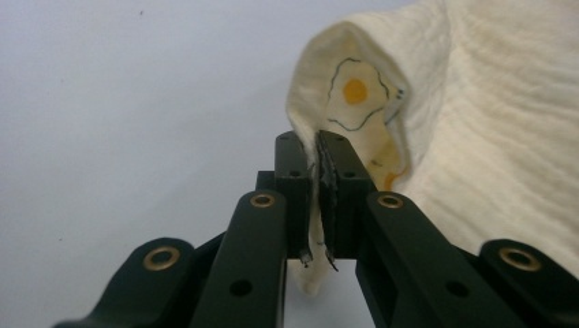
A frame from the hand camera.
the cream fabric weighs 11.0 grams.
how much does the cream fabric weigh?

it weighs 11.0 grams.

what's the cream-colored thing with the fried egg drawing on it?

it's a piece of cloth.

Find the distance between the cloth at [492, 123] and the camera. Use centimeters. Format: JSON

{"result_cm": 16.1}

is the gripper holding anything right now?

yes, it's pinching the edge of a cream cloth with a printed pattern.

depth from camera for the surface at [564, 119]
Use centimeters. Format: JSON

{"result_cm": 16.4}

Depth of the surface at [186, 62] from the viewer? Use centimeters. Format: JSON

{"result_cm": 15.7}

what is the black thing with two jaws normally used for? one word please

gripping

